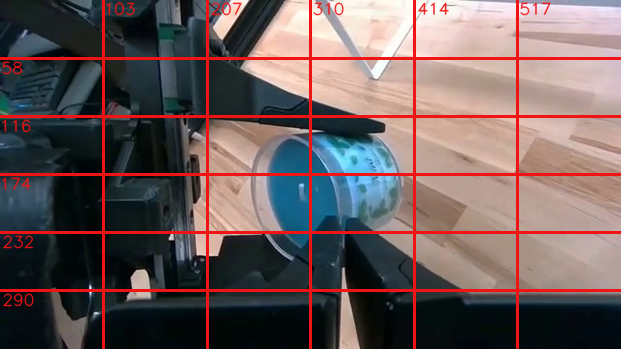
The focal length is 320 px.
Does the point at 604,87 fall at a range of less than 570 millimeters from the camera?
Yes
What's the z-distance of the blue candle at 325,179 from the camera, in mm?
Roughly 112 millimeters
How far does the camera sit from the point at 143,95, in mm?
Roughly 106 millimeters
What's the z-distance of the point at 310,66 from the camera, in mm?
Roughly 470 millimeters
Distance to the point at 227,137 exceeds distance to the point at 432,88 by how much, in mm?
Roughly 169 millimeters
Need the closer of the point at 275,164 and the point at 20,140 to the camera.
The point at 20,140
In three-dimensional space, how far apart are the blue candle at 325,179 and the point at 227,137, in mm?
Roughly 435 millimeters
